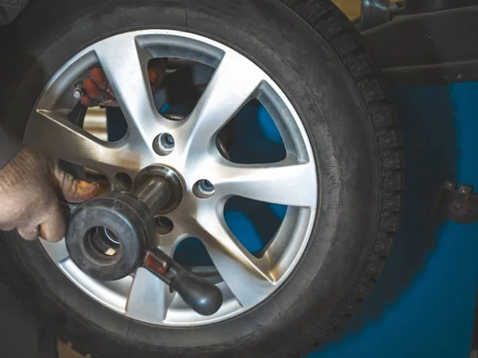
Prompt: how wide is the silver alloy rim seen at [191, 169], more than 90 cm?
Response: no

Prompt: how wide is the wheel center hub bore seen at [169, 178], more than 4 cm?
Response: yes

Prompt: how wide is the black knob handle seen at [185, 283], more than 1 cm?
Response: yes

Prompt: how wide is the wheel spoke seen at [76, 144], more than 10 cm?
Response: no

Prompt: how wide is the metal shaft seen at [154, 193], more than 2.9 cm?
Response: yes

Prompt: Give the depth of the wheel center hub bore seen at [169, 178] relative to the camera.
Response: about 107.6 cm

